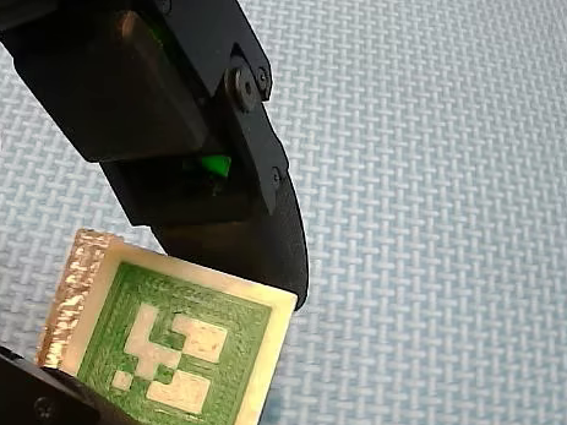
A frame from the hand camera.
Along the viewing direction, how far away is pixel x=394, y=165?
22.6 centimetres.
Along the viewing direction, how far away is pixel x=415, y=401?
17.7 centimetres.
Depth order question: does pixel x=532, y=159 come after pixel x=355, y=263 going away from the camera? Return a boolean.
True
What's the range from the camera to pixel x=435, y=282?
20.0 centimetres.
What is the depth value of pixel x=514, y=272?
20.6 centimetres.
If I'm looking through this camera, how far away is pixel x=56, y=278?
18.7 centimetres.
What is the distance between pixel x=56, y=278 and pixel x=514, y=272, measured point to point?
11.5 centimetres.
